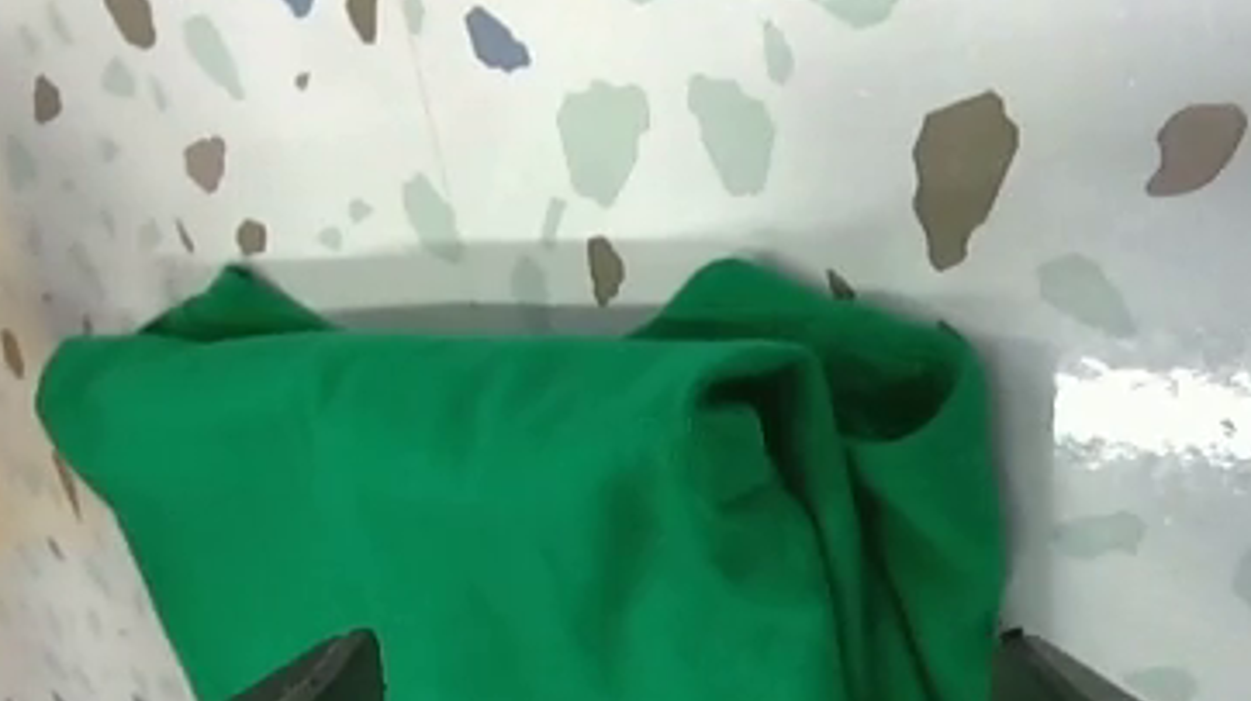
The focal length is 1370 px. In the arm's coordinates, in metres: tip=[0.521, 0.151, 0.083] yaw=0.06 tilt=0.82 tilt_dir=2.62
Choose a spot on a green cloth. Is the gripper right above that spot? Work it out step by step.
Green cloth: at (672, 574)
Where the gripper would land: (961, 488)
Error right in the picture ~ -0.034 m
Error up in the picture ~ -0.018 m
Picture right, in the arm's axes = (cos(yaw), sin(yaw)) = (cos(0.06), sin(0.06)) = (0.998, 0.060)
Picture up, in the arm's axes = (-sin(yaw), cos(yaw)) = (-0.060, 0.998)
Move = error right * picture right + error up * picture up = -0.034 * (0.998, 0.060) + (-0.018) * (-0.060, 0.998) = (-0.033, -0.020) m
New position = tip + move = (0.521, 0.151) + (-0.033, -0.020) = (0.488, 0.131) m
Distance to move = sqrt((-0.033)**2 + (-0.020)**2) = 0.039 m
Lined up (within 0.02 m)? 0.039 >= 0.02, so no
